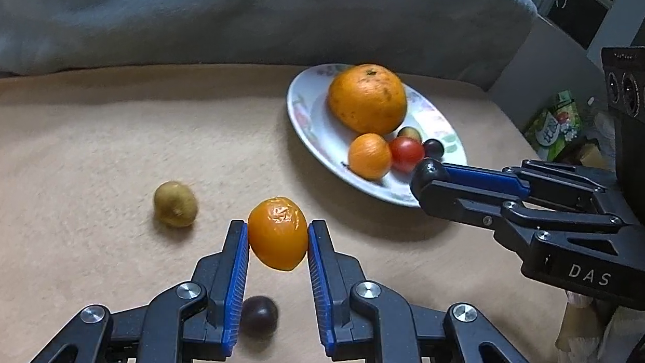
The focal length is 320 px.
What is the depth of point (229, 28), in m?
0.251
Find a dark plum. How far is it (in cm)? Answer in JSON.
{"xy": [259, 315], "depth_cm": 14.8}
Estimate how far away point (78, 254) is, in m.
0.156
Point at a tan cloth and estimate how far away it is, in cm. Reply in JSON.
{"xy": [51, 166], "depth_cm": 18.7}
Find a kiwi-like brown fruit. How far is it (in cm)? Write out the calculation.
Position in the image: (176, 204)
Edges: (176, 180), (176, 229)
Apparent size = 229 − 180 = 49 px
Real size ≈ 2.9 cm
Distance from the camera = focal length × real size / apparent size = 320 × 2.9 / 49 = 18.9 cm
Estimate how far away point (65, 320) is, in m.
0.128
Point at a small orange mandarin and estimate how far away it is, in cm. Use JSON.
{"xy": [277, 240], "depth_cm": 11.4}
